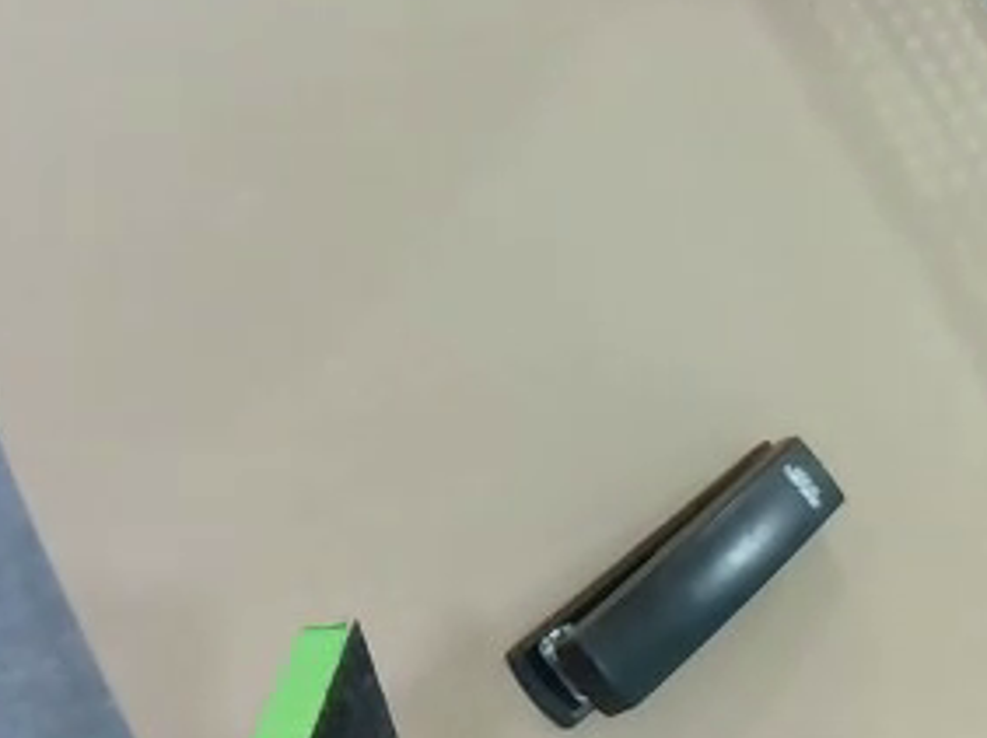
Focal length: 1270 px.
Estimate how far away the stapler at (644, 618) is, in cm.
41.3
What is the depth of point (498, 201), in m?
0.45
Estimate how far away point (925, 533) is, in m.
0.46
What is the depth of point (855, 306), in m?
0.48
